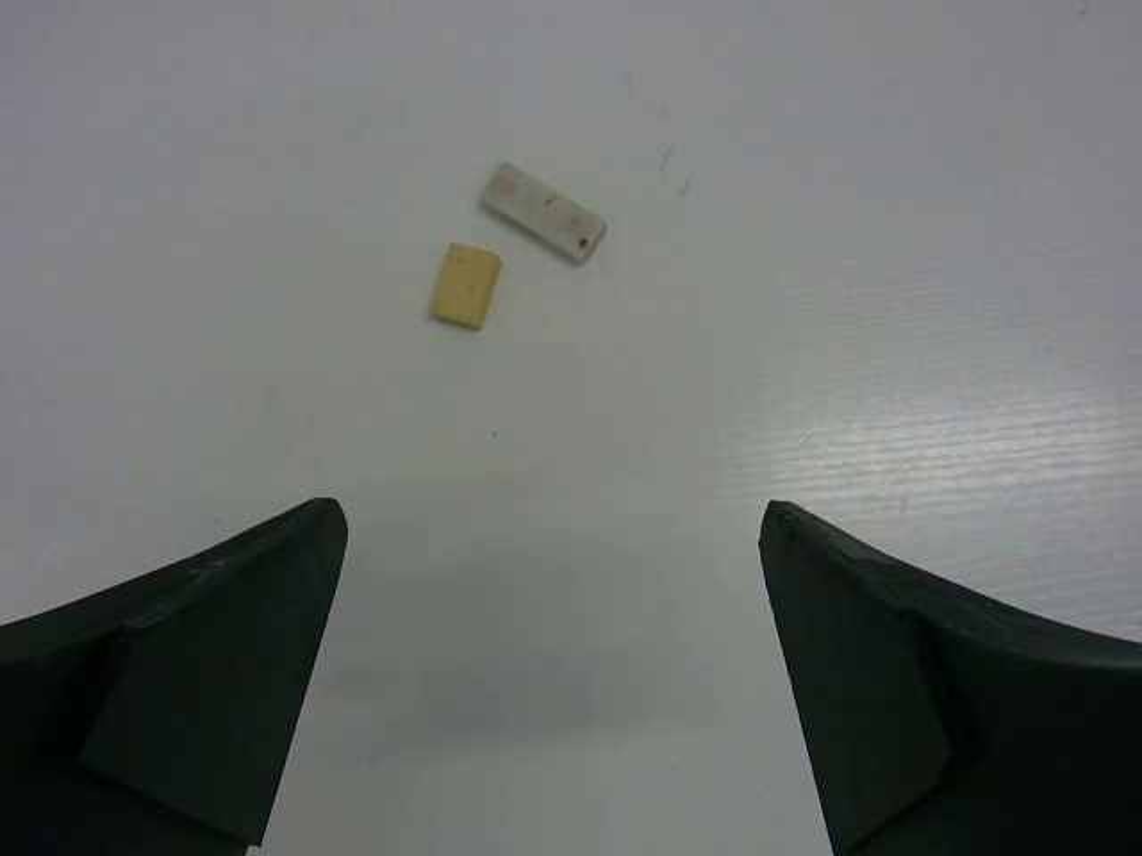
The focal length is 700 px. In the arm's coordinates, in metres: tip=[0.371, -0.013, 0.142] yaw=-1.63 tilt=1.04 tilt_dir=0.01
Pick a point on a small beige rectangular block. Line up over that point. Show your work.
Small beige rectangular block: pixel (470, 271)
Where the gripper would land: (608, 526)
Error right in the picture ≈ -0.056 m
Error up in the picture ≈ 0.107 m
Picture right, in the arm's axes = (cos(yaw), sin(yaw)) = (cos(-1.63), sin(-1.63)) = (-0.059, -0.998)
Picture up, in the arm's axes = (-sin(yaw), cos(yaw)) = (0.998, -0.059)
Move = error right · picture right + error up · picture up = -0.056 · (-0.059, -0.998) + 0.107 · (0.998, -0.059) = (0.110, 0.050) m
New position = tip + move = (0.371, -0.013) + (0.110, 0.050) = (0.481, 0.037) m
Distance to move = √(0.110² + 0.050²) = 0.121 m
Lined up before moving (within 0.02 m)? 0.121 ≥ 0.02, so no
